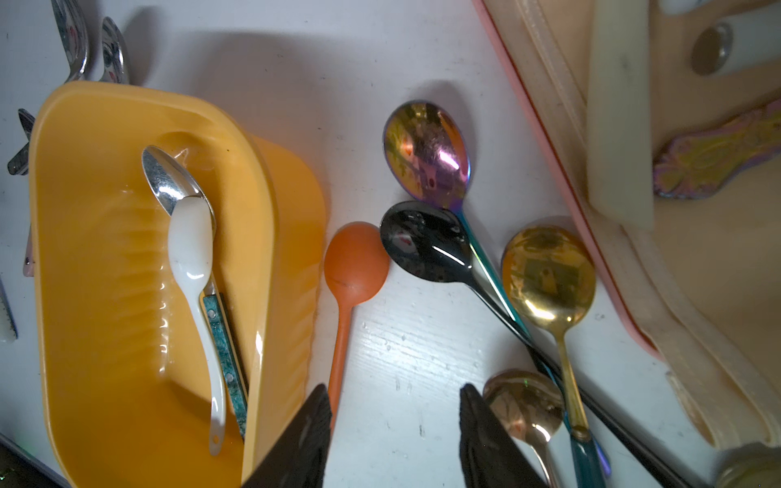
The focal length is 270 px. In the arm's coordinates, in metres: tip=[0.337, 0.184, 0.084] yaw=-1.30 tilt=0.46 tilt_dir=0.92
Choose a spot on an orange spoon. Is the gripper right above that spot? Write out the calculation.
Orange spoon: pixel (356, 264)
Going straight down, the gripper lands at: (424, 320)
Gap right in the picture ≈ -0.038 m
Gap up in the picture ≈ 0.032 m
Picture right, in the arm's axes = (cos(yaw), sin(yaw)) = (cos(-1.30), sin(-1.30)) = (0.267, -0.964)
Picture up, in the arm's axes = (-sin(yaw), cos(yaw)) = (0.964, 0.267)
Move = gap right × picture right + gap up × picture up = -0.038 × (0.267, -0.964) + 0.032 × (0.964, 0.267) = (0.021, 0.045) m
Goal = tip + move = (0.337, 0.184) + (0.021, 0.045) = (0.358, 0.229) m
Distance to move = √(0.021² + 0.045²) = 0.050 m
Lined up (within 0.02 m)? 0.050 ≥ 0.02, so no
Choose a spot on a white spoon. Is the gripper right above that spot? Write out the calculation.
White spoon: pixel (189, 245)
Going straight down, the gripper lands at: (424, 320)
Gap right in the picture ≈ -0.154 m
Gap up in the picture ≈ 0.040 m
Picture right, in the arm's axes = (cos(yaw), sin(yaw)) = (cos(-1.30), sin(-1.30)) = (0.267, -0.964)
Picture up, in the arm's axes = (-sin(yaw), cos(yaw)) = (0.964, 0.267)
Move = gap right × picture right + gap up × picture up = -0.154 × (0.267, -0.964) + 0.040 × (0.964, 0.267) = (-0.003, 0.159) m
Goal = tip + move = (0.337, 0.184) + (-0.003, 0.159) = (0.334, 0.343) m
Distance to move = √((-0.003)² + 0.159²) = 0.159 m
Lined up (within 0.02 m)? 0.159 ≥ 0.02, so no
